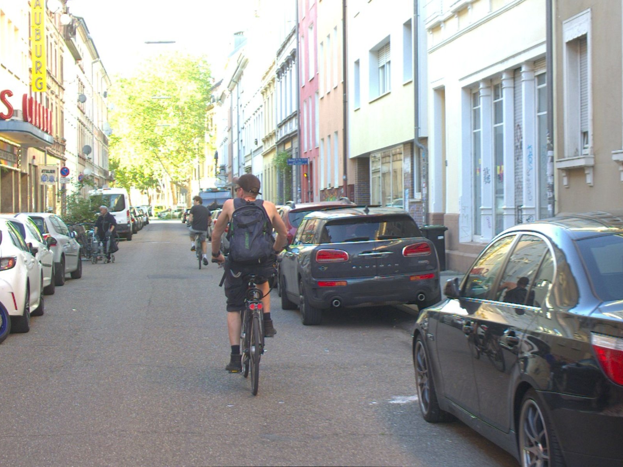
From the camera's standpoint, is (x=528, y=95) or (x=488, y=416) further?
(x=528, y=95)

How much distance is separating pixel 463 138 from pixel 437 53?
302cm

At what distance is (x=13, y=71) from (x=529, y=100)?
29875mm

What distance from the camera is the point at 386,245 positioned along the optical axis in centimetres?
1661

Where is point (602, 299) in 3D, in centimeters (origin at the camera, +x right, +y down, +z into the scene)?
(128, 29, 588)

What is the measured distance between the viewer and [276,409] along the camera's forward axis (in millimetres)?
10036

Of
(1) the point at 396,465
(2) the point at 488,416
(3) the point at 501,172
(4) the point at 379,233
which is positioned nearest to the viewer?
(1) the point at 396,465

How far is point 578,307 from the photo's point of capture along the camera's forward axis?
639cm

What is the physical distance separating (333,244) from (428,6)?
45.6 feet

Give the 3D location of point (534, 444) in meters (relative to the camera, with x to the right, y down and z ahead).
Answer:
(1.14, 1.07, 6.85)

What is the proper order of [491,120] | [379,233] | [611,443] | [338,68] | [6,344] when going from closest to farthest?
[611,443] → [6,344] → [379,233] → [491,120] → [338,68]

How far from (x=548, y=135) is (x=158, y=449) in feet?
47.5

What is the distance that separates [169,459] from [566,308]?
2.78 metres

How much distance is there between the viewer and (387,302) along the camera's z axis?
16.7 metres

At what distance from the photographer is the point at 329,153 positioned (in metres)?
50.9

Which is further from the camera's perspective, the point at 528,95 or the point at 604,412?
the point at 528,95

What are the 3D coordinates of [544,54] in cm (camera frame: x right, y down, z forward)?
(368, -280, 2109)

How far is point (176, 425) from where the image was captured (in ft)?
30.3

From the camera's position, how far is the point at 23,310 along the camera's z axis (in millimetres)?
15726

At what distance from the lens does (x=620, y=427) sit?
5.87 metres

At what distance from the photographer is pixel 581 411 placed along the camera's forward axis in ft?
20.0

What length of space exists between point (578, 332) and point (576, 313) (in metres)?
0.13

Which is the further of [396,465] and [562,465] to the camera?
[396,465]
